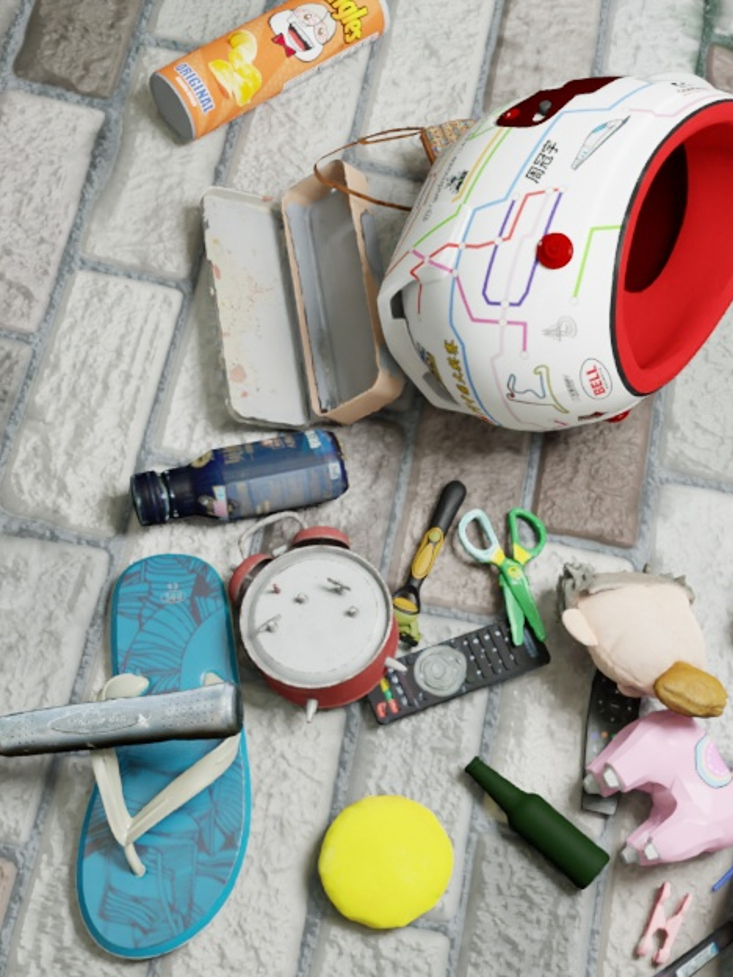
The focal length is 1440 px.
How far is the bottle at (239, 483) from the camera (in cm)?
108.9
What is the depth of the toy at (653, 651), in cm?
106.2
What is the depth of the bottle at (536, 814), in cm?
104.4
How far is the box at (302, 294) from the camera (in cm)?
114.1
